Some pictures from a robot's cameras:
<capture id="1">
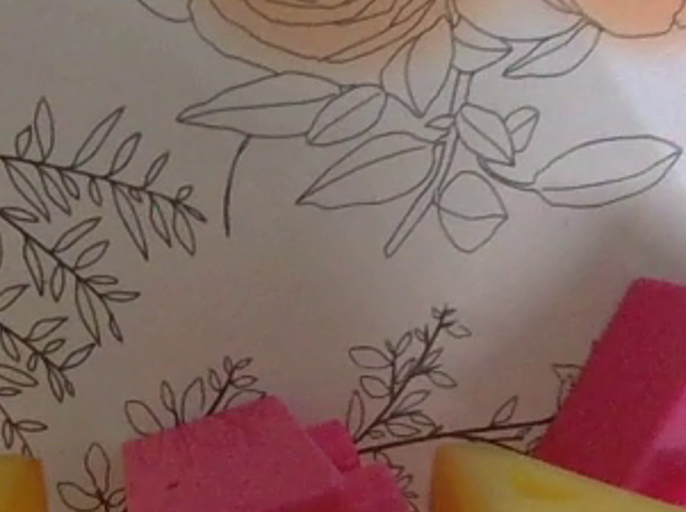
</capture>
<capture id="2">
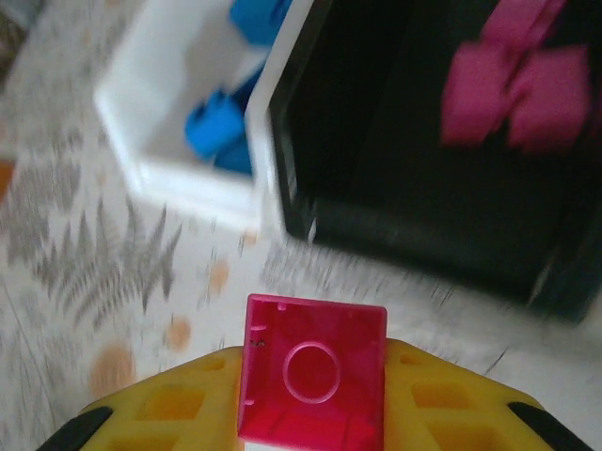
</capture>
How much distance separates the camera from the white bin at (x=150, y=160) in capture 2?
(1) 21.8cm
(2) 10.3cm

1

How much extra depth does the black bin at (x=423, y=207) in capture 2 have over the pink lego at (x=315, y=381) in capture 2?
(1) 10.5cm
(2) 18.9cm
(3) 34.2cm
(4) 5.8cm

1

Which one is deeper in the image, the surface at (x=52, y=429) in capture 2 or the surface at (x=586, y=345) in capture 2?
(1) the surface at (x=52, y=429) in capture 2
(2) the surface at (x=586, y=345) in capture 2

1

